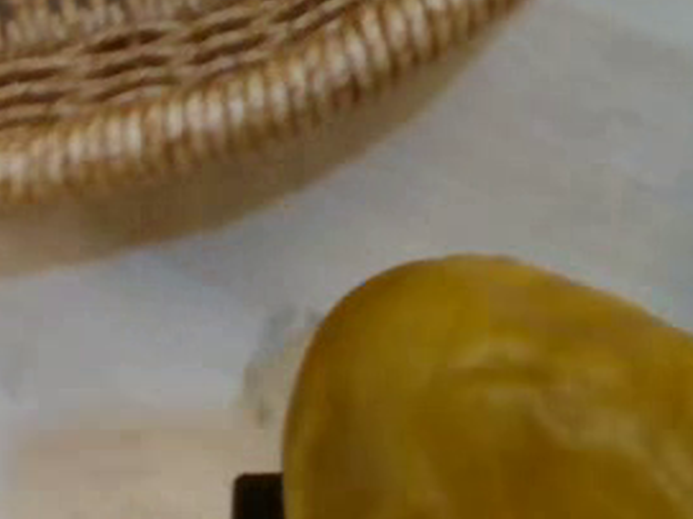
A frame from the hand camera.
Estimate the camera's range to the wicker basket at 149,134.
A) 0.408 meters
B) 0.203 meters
B
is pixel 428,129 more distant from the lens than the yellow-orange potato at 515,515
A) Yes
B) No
A
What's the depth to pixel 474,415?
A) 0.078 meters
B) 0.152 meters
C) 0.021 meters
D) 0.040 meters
B
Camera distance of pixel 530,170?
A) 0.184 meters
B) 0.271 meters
B
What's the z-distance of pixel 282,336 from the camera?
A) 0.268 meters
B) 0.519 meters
A
